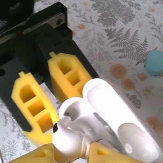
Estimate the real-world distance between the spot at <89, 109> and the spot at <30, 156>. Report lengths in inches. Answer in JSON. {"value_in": 2.0}
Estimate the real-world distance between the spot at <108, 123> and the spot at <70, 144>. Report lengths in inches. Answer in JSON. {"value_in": 1.4}
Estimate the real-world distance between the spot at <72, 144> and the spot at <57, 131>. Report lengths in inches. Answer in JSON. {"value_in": 0.3}
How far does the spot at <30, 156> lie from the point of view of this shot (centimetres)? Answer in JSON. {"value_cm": 7.7}
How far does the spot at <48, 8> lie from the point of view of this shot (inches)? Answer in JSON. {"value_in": 5.9}
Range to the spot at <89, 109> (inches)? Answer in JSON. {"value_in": 4.7}
